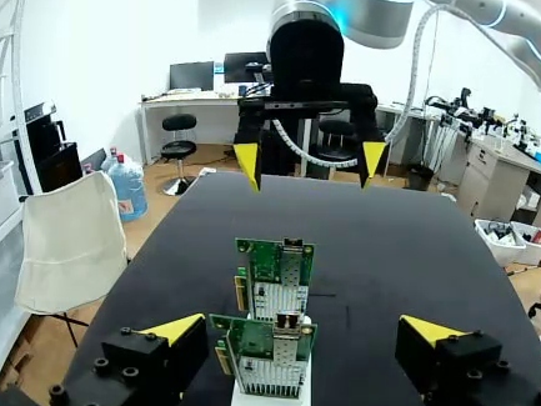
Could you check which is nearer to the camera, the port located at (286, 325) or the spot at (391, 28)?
That would be the port located at (286, 325).
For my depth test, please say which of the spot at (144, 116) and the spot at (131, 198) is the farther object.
Looks like the spot at (144, 116).
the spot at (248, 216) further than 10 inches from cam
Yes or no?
Yes
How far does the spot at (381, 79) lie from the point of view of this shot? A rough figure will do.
Depth: 97 inches.
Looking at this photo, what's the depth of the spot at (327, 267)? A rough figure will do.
15 inches, roughly.
